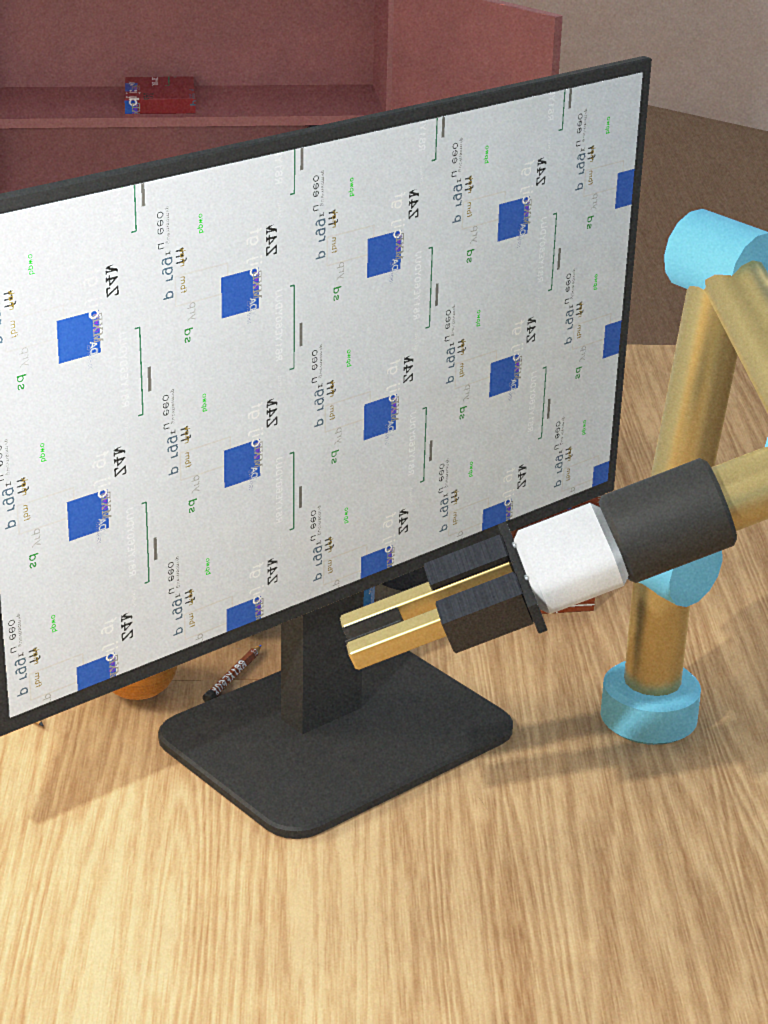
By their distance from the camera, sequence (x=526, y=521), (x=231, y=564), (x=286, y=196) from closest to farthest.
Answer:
(x=286, y=196), (x=231, y=564), (x=526, y=521)

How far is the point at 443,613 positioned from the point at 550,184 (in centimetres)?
34.2

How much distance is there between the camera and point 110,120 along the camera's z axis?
8.308 feet

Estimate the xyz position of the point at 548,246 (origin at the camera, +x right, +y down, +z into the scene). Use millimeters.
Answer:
(115, -186, 1357)

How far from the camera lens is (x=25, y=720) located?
120.1 cm

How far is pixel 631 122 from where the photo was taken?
4.482 feet

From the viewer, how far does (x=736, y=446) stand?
1861mm

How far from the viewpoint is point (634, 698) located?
1397 millimetres

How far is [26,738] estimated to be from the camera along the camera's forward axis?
1.396 metres

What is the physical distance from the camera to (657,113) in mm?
5265

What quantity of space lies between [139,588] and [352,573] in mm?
183

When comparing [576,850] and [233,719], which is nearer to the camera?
[576,850]

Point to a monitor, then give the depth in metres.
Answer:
(307, 415), 1.263 metres

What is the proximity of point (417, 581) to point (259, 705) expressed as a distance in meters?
0.223

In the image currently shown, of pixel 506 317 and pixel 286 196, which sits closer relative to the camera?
pixel 286 196

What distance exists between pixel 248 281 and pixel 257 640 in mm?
413

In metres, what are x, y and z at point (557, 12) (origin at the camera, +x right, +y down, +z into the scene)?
(0.485, -1.395, 5.417)

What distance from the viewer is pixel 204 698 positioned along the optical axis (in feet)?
4.721
